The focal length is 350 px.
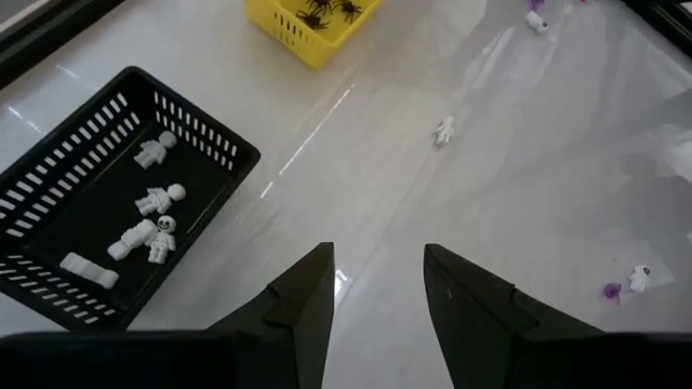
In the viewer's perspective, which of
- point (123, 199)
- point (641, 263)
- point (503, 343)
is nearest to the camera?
point (503, 343)

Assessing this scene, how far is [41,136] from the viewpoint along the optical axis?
265 mm

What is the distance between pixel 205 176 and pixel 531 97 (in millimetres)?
397

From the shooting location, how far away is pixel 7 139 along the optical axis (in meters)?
0.258

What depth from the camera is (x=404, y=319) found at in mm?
315

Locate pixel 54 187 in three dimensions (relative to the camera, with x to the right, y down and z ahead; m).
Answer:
(-0.203, -0.007, 0.239)

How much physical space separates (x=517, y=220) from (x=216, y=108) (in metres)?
0.329

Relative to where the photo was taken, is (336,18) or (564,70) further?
(564,70)

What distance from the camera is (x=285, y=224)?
1.001ft

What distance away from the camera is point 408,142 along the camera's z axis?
36.6 centimetres

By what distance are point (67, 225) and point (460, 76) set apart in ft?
1.336

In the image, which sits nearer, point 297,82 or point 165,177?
point 165,177

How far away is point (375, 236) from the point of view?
1.075 feet

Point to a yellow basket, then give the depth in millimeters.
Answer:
(283, 27), 323 millimeters

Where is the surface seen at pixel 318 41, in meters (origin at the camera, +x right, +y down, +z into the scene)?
(-0.027, -0.138, 0.309)

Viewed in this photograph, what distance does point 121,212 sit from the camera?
26.3cm

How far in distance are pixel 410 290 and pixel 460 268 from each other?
0.249 metres

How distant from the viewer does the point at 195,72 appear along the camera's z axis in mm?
317

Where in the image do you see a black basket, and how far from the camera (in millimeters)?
(207, 134), 268 millimeters
